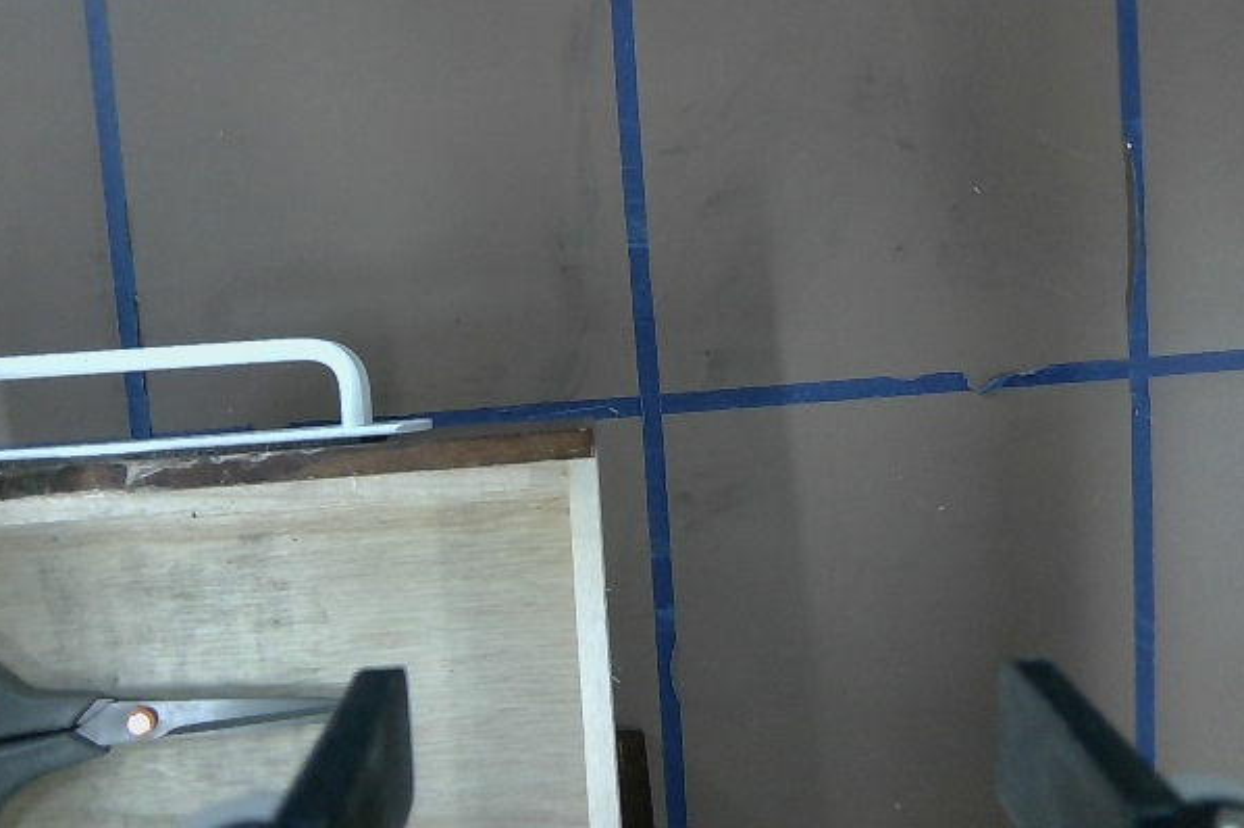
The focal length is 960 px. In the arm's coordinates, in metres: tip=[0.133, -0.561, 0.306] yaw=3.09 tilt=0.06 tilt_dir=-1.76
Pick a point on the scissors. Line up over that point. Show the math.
Scissors: pixel (100, 727)
Going straight down, the gripper lands at: (646, 430)
Error right in the picture: about -0.203 m
Error up in the picture: about -0.088 m
Picture right, in the arm's axes = (cos(yaw), sin(yaw)) = (cos(3.09), sin(3.09)) = (-0.999, 0.052)
Picture up, in the arm's axes = (-sin(yaw), cos(yaw)) = (-0.052, -0.999)
Move = error right * picture right + error up * picture up = -0.203 * (-0.999, 0.052) + (-0.088) * (-0.052, -0.999) = (0.207, 0.077) m
Goal = tip + move = (0.133, -0.561) + (0.207, 0.077) = (0.340, -0.484) m
Length of the move = sqrt(0.207^2 + 0.077^2) = 0.221 m
Lined up to begin with (within 0.02 m)? 0.221 >= 0.02, so no
